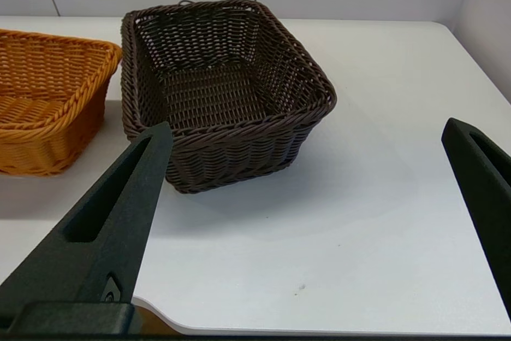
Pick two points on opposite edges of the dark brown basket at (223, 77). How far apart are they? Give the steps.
True span ≈ 20.5 cm
Opposite edges: (123, 104), (330, 84)
Span in pixels = sqrt((330 - 123)^2 + (104 - 84)^2) = 208 px
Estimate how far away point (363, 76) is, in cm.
54.8
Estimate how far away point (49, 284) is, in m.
0.064
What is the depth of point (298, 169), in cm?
38.9
